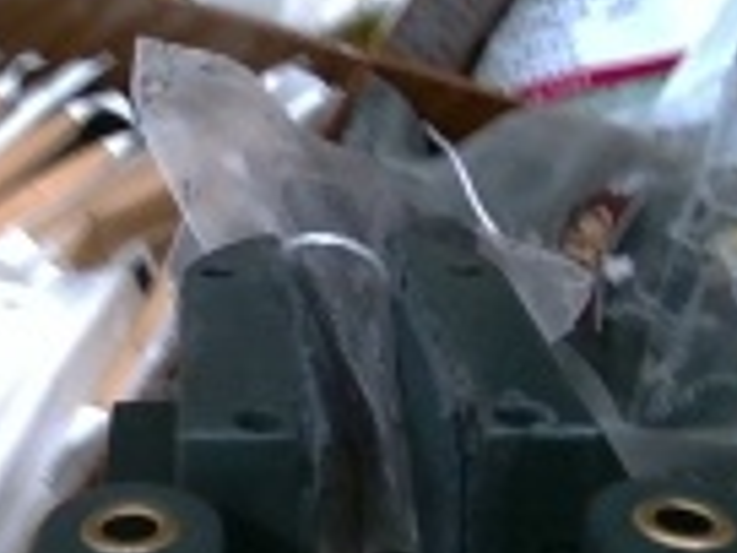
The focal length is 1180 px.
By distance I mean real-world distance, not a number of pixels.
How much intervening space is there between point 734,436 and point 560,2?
0.10 meters

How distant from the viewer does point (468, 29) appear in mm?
229

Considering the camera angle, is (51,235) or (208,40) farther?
(208,40)

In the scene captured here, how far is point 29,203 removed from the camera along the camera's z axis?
0.19 meters

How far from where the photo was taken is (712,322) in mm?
163

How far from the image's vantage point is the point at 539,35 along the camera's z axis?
22.9 cm

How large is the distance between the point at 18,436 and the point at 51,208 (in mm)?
42

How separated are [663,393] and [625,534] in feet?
0.31

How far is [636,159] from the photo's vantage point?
0.570 ft

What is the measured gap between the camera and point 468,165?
17.8 centimetres

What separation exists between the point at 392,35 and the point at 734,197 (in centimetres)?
6.6

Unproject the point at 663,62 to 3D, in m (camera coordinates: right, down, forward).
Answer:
(0.047, -0.035, 0.198)

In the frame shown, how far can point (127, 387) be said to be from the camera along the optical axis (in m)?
0.16

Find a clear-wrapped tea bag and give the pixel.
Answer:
(317, 181)

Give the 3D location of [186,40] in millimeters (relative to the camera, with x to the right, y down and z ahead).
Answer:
(-32, -42, 206)

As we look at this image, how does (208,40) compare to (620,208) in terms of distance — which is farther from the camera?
(208,40)

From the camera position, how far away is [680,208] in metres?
0.17
